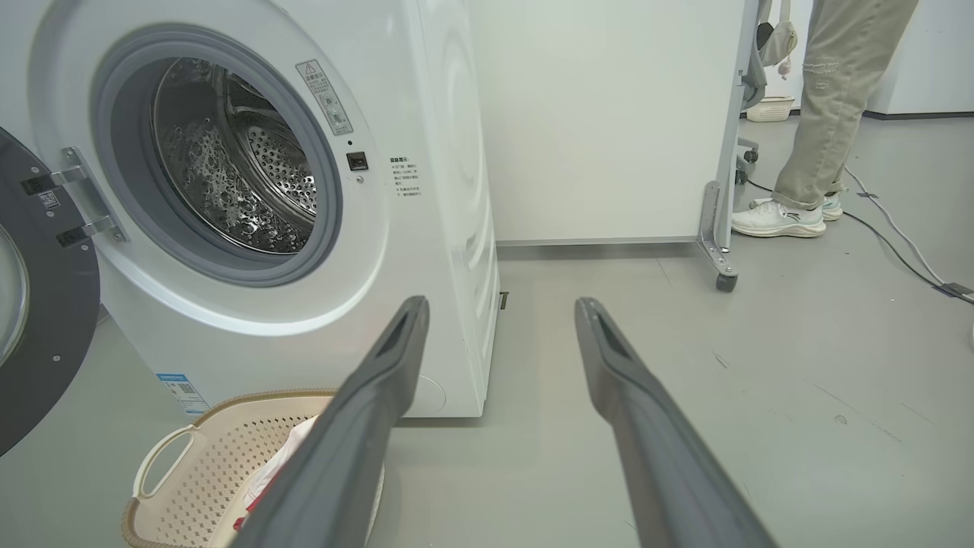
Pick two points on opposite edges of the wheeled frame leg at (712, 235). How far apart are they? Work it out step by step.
Actual size ≈ 25.4 cm
Edges: (704, 192), (723, 291)
Size in the image = sqrt((723 - 704)^2 + (291 - 192)^2) = 101 px
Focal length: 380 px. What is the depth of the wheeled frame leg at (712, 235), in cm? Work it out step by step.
Distance from the camera = focal length * actual size / size in the image = 380 * 25.4 / 101 = 95.6 cm
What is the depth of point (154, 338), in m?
0.591
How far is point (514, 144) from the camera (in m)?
0.940
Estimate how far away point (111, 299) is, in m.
0.559
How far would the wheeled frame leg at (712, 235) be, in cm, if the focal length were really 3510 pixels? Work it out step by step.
Distance from the camera = focal length * actual size / size in the image = 3510 * 25.4 / 101 = 882.7 cm
